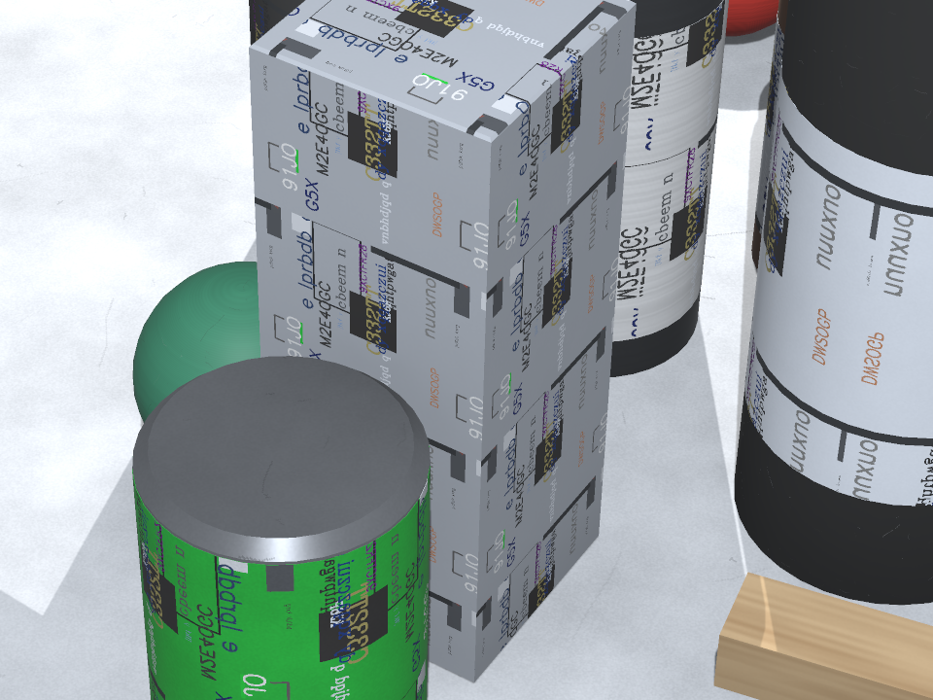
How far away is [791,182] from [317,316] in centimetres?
13.0

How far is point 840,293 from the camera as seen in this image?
2.462ft

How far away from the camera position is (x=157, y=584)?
2.310 feet

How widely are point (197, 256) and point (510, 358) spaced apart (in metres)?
0.23

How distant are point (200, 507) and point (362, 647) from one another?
0.06 metres

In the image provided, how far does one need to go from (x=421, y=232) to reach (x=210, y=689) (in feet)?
0.42

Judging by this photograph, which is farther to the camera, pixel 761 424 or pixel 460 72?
pixel 761 424

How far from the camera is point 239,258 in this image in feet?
3.04

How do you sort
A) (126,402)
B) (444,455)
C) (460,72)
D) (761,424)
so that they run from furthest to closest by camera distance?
1. (126,402)
2. (761,424)
3. (444,455)
4. (460,72)

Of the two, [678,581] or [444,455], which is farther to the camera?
[678,581]

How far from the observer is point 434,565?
2.522 feet

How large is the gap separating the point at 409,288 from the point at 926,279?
0.14m

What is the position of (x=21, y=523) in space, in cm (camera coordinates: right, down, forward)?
(-13.1, 5.1, 83.4)

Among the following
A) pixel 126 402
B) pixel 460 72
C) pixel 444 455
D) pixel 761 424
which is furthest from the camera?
pixel 126 402

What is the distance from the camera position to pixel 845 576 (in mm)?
812

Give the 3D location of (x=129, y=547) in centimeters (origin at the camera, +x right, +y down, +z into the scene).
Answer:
(-9.8, 5.8, 82.7)

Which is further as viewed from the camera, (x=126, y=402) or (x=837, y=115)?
(x=126, y=402)

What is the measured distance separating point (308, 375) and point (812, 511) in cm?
16.6

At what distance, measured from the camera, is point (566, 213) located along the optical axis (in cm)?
72.1

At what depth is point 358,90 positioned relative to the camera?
680mm

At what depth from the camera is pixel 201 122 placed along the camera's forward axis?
983mm

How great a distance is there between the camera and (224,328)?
805 millimetres

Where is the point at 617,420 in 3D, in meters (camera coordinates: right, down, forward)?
(0.047, 0.022, 0.873)
